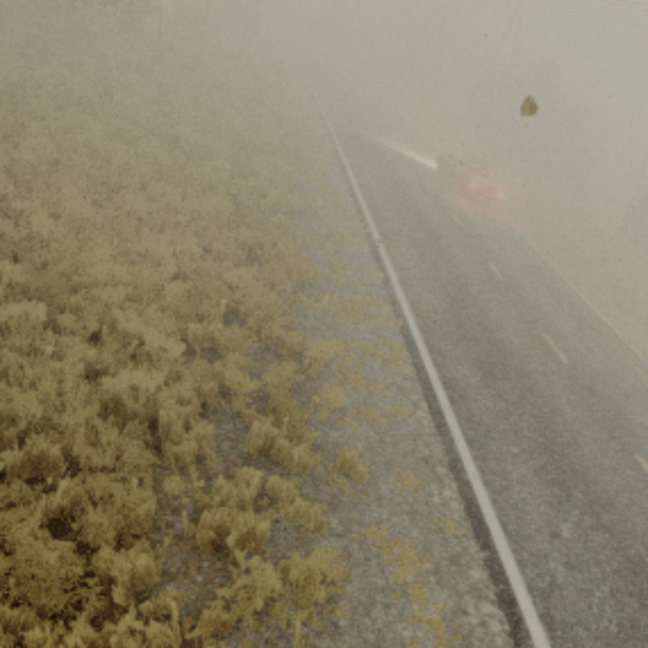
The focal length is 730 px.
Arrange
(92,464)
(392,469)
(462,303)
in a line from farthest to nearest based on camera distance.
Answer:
(462,303) → (392,469) → (92,464)

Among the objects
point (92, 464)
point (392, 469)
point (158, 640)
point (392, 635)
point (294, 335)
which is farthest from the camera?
point (294, 335)

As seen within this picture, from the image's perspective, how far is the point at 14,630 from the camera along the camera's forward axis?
562 centimetres

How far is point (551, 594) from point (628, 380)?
9.24 metres

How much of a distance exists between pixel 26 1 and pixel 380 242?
61.7 ft

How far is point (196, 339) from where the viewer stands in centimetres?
1067

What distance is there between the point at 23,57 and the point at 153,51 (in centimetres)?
920

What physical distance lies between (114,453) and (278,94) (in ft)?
94.3

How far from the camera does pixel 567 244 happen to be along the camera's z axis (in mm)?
28803

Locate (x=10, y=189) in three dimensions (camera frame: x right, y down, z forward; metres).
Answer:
(-4.62, -1.95, 12.15)

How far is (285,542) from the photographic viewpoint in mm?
7321

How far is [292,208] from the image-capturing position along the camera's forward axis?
18.5 m

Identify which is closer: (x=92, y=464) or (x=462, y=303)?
(x=92, y=464)

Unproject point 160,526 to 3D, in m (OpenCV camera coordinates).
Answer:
(-1.52, 1.97, 7.15)

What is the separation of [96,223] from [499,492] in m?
7.79

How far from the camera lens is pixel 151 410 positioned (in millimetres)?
8642

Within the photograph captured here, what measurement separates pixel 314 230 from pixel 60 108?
20.6ft

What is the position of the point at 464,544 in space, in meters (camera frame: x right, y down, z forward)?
(1.67, 2.61, 8.20)

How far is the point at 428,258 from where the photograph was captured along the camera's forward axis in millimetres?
18764

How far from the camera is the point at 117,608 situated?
242 inches

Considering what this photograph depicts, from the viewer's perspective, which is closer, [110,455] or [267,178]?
[110,455]

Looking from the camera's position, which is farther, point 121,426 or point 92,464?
point 121,426

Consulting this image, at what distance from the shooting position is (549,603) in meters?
7.42
